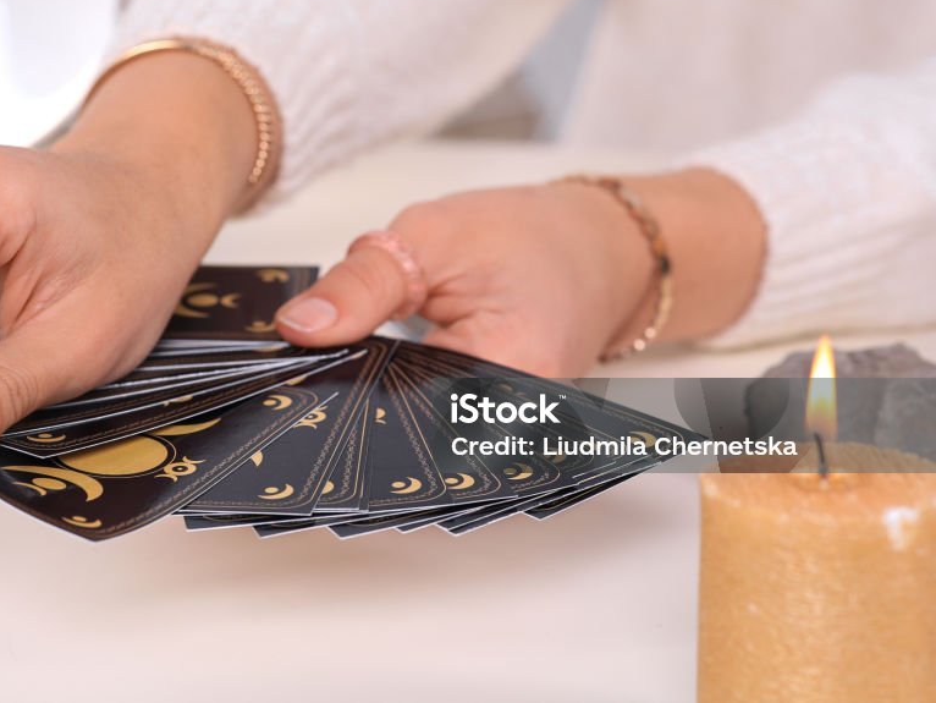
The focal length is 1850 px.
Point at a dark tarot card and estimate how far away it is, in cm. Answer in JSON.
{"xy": [133, 466], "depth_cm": 46.8}
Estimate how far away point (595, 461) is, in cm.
46.7
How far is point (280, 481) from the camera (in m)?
0.459
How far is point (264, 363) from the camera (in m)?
0.538
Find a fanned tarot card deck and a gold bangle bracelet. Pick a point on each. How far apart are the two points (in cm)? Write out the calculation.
Fanned tarot card deck: pixel (295, 429), depth: about 48.9 cm
Gold bangle bracelet: pixel (243, 82), depth: about 67.4 cm
Difference in the image plane: about 11.3 cm
Depth difference = 67.4 - 48.9 = 18.5 cm
Straight-line distance = sqrt(difference in the image plane^2 + depth difference^2) = sqrt(11.3^2 + 18.5^2) = 21.7 cm
